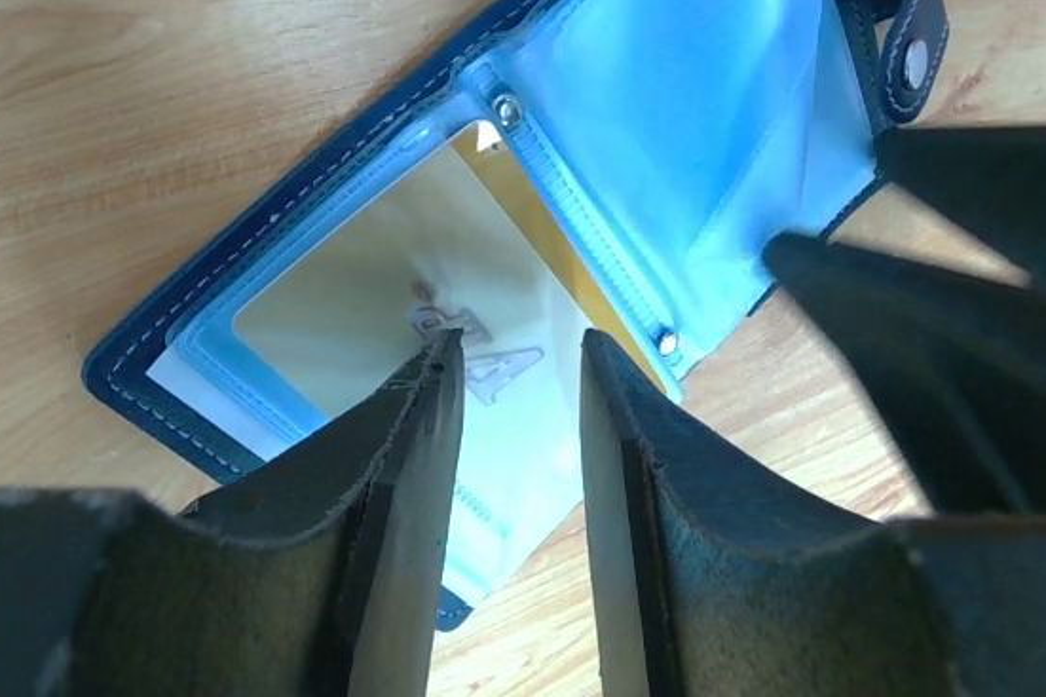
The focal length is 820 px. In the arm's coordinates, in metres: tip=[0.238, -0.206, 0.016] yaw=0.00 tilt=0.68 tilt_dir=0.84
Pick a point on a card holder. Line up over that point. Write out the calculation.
Card holder: pixel (682, 84)
Where the gripper would land: (492, 324)
Gap right in the image ≈ 0.039 m
Gap up in the image ≈ 0.042 m
Image right, in the arm's axes = (cos(yaw), sin(yaw)) = (cos(0.00), sin(0.00)) = (1.000, 0.000)
Image up, in the arm's axes = (-sin(yaw), cos(yaw)) = (0.000, 1.000)
Move = gap right × image right + gap up × image up = 0.039 × (1.000, 0.000) + 0.042 × (0.000, 1.000) = (0.039, 0.042) m
Target = tip + move = (0.238, -0.206) + (0.039, 0.042) = (0.277, -0.164) m
Length of the move = √(0.039² + 0.042²) = 0.057 m
Lined up already (within 0.02 m)? 0.057 ≥ 0.02, so no
